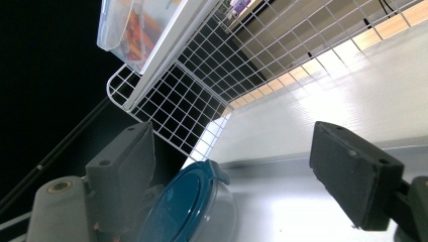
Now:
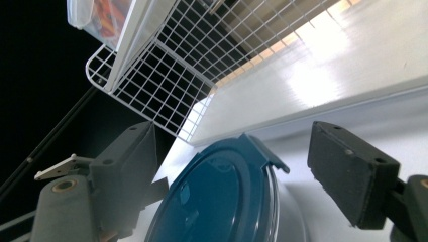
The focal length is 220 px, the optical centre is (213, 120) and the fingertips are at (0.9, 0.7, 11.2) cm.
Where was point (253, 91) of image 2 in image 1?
[274, 118]
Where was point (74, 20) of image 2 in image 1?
[103, 43]
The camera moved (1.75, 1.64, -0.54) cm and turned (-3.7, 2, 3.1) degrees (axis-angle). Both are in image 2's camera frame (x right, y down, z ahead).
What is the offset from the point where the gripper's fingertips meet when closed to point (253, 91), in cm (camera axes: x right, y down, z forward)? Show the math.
In image 1: (274, 118)
Lens distortion: small
With the camera's turn undone = (274, 118) rotated by (3.7, -2, -3.1) degrees = (265, 101)
Shift in x = 265 − 253 = 12 px
Pixels from centre = 265 − 213 = 52 px
Depth = (focal length × move right − pixels from centre × move ahead) / shift = (220 × 1.75 − 52 × (-0.54)) / 12 = (385 − (-28.08)) / 12 = 413.08 / 12 = 34.4 cm
Right of the camera = (x − centre x) × depth / focal length = (253 − 213) × 34.4 / 220 = 6.3 cm
Down from the camera = (y − centre y) × depth / focal length = (91 − 120) × 34.4 / 220 = -4.5 cm
From the fingertips = (right, down, depth) − fingertips = (6.3, -4.5, 34.4) − (0.9, 0.7, 11.2) = (5.4, -5.2, 23.2) cm
Would the fingertips close on that exact spot? no
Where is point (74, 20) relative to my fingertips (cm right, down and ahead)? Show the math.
In image 1: (103, 43)
Lens distortion: small
With the camera's turn undone = (103, 43) rotated by (3.7, -2, -3.1) degrees = (86, 32)
Shift in x = 86 − 74 = 12 px
Pixels from centre = 86 − 213 = -127 px
Depth = (focal length × move right − pixels from centre × move ahead) / shift = (220 × 1.75 − (-127) × (-0.54)) / 12 = (385 − 68.58) / 12 = 316.42 / 12 = 26.4 cm
Right of the camera ≈ -16.9 cm
Down from the camera ≈ -12.1 cm
From the fingertips = (right, down, depth) − fingertips = (-16.9, -12.1, 26.4) − (0.9, 0.7, 11.2) = (-17.8, -12.8, 15.2) cm
Would the fingertips close on that exact spot? no
